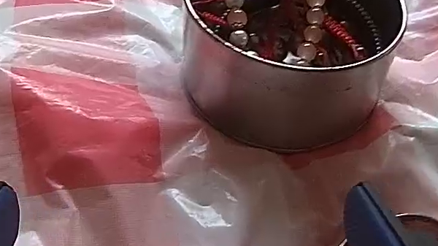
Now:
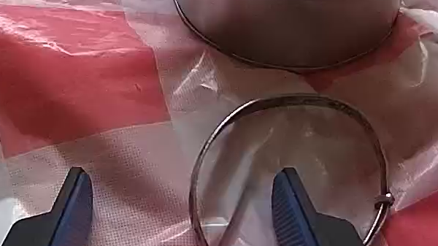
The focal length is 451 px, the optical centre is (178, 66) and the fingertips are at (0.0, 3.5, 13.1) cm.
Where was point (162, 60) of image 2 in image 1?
[165, 131]
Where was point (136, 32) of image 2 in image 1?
[147, 103]
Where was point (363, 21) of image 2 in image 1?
[339, 114]
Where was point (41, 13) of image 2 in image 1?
[67, 80]
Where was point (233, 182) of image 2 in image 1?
[213, 240]
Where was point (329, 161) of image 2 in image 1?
[295, 231]
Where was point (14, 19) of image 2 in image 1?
[44, 82]
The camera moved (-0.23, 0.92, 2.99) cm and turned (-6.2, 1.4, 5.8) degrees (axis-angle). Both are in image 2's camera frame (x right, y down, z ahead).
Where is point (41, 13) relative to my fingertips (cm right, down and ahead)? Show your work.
Same point in image 1: (67, 80)
Lens distortion: too large to triangulate
Depth by eye ≈ 14.8 cm
Right of the camera ≈ -4.7 cm
Down from the camera ≈ -1.8 cm
From the fingertips = (right, down, depth) − fingertips = (-4.7, -1.8, 14.8) − (0.0, 3.5, 13.1) = (-4.7, -5.3, 1.7) cm
Between the fingers? no
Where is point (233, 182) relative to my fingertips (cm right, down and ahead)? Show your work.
Same point in image 1: (213, 240)
Lens distortion: too large to triangulate
Depth by eye ≈ 12.6 cm
Right of the camera = (x − centre x) × depth / focal length = (233 − 178) × 12.6 / 451 = 1.5 cm
Down from the camera = (y − centre y) × depth / focal length = (182 − 66) × 12.6 / 451 = 3.2 cm
From the fingertips = (right, down, depth) − fingertips = (1.5, 3.2, 12.6) − (0.0, 3.5, 13.1) = (1.5, -0.3, -0.5) cm
Between the fingers? yes
